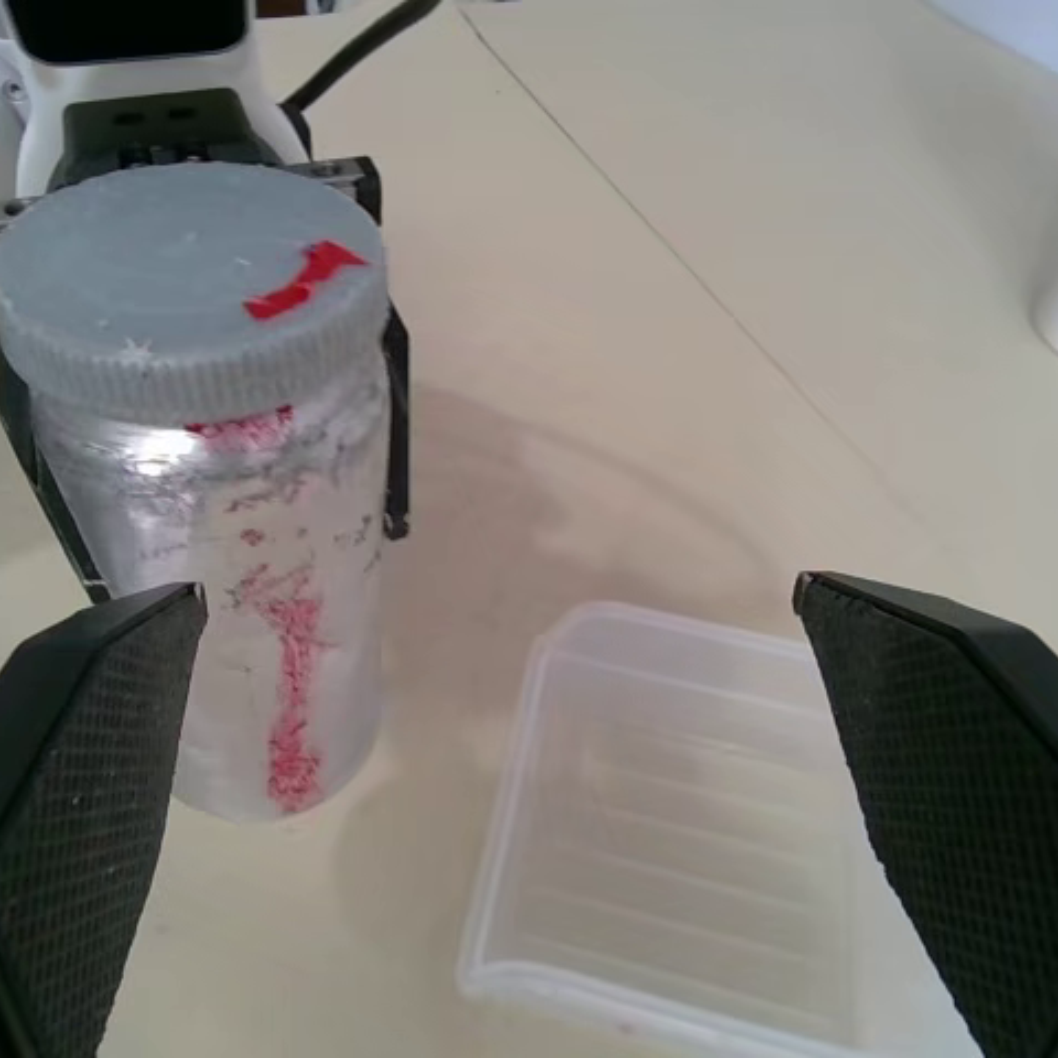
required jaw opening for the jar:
0.04 m
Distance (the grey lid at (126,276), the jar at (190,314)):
0.01 m
